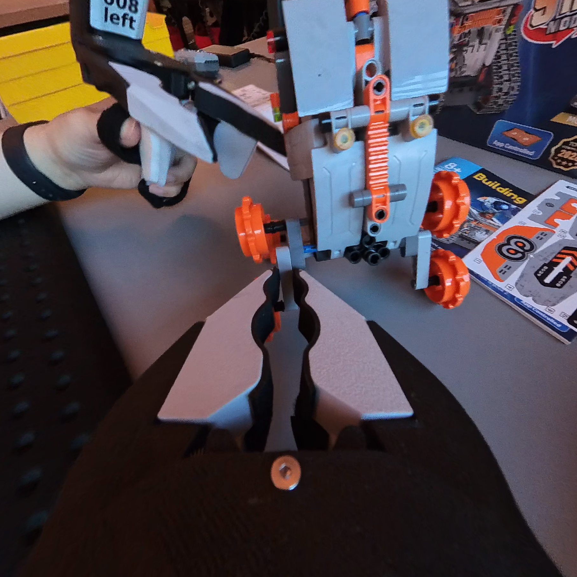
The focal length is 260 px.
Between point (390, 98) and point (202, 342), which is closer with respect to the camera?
point (202, 342)

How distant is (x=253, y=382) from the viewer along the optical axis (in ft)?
0.23

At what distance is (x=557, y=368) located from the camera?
0.15 metres

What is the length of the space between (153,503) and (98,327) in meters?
0.19

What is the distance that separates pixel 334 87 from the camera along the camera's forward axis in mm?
106

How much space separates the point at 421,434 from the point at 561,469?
13.3 cm

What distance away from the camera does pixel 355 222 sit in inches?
5.24

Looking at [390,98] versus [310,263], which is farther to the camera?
[310,263]

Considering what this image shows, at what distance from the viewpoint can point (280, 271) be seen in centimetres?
14.3

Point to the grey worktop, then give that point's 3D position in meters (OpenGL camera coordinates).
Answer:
(182, 252), at (-0.100, 0.034, -0.245)

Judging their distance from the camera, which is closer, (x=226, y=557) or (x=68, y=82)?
(x=226, y=557)

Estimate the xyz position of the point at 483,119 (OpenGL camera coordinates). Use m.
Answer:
(0.211, 0.183, -0.280)

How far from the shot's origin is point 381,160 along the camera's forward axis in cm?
11.6

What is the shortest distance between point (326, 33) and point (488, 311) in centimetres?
18.6

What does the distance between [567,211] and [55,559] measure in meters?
0.35

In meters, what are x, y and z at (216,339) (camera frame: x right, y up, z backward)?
(-0.024, -0.017, -0.087)

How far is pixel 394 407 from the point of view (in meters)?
0.07

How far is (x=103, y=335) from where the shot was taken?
0.19m
